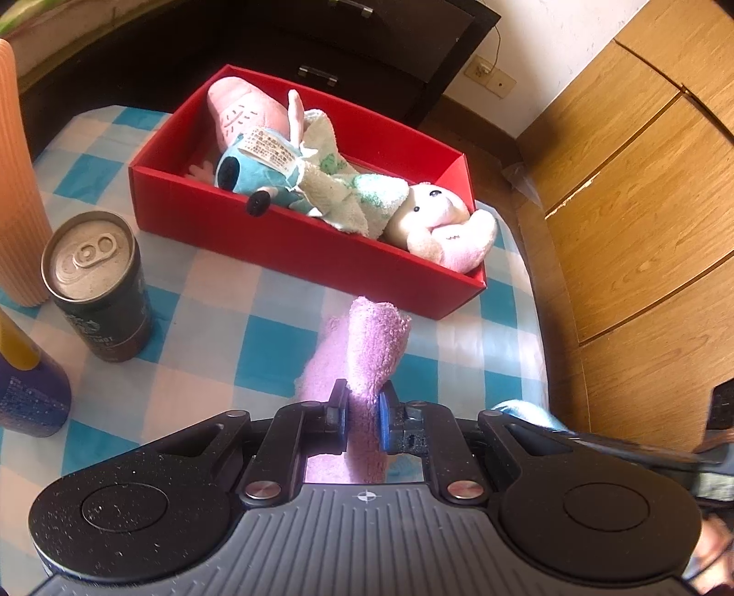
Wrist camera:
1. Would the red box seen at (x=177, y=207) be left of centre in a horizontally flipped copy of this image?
No.
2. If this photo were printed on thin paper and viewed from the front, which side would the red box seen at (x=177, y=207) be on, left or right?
Left.
